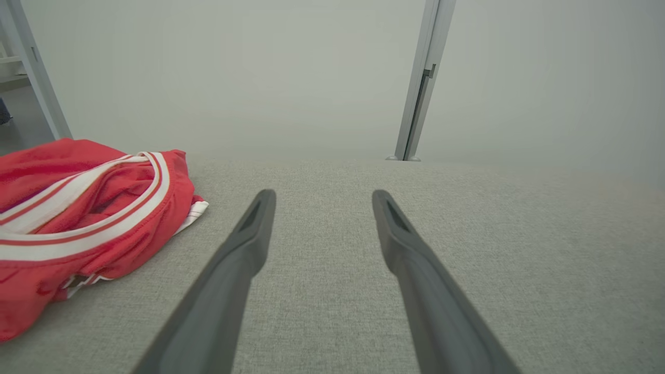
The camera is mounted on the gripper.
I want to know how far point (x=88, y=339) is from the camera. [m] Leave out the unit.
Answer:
0.177
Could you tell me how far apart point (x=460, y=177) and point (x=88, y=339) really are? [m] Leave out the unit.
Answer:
0.461
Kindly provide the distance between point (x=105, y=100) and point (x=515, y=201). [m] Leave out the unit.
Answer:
0.984
